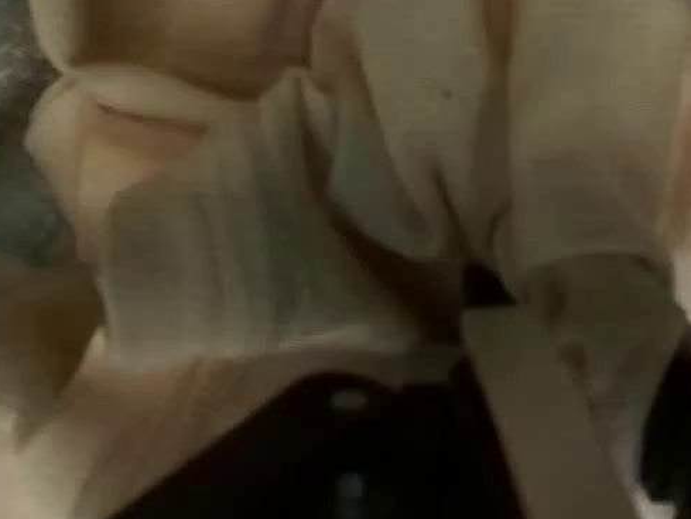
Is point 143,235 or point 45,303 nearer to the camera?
point 143,235

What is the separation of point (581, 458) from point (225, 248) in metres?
0.06

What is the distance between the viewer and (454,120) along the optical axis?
14.0 centimetres

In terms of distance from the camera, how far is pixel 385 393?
0.12m

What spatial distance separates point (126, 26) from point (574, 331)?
0.09m

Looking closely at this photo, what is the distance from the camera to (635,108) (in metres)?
0.13

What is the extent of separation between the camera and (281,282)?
144 mm

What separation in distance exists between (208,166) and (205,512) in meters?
0.06

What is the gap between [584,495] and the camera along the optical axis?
0.10 m

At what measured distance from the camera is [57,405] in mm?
155

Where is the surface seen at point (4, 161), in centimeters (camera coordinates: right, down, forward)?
(-6.0, -1.8, 18.5)

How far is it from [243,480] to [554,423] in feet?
0.10

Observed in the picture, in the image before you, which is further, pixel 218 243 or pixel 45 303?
pixel 45 303

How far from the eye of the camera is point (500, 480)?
0.10 meters

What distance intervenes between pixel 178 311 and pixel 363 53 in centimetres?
4.4

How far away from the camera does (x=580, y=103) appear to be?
0.13 m

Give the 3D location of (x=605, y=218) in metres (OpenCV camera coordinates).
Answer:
(0.032, -0.005, 0.128)

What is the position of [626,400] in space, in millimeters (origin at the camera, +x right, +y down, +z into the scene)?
(34, 17, 126)

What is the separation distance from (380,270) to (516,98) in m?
0.03

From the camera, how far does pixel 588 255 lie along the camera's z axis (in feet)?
0.42
